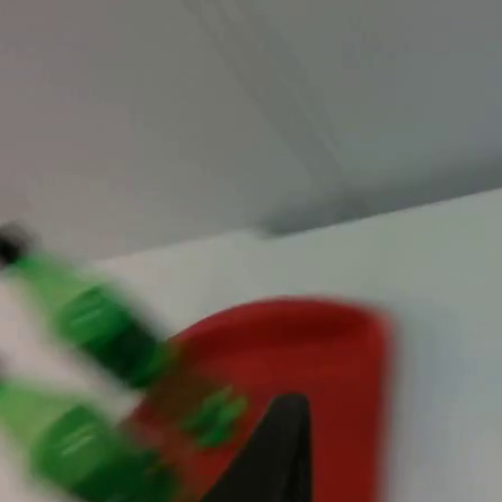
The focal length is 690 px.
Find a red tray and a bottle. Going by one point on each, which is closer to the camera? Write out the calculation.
Red tray: at (320, 349), depth ≈ 60.3 cm
Bottle: at (72, 448), depth ≈ 40.8 cm
Comparison: 40.8 < 60.3
Answer: bottle
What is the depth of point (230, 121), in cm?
66.0
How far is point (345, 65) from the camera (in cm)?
59.4
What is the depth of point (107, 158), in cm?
72.5
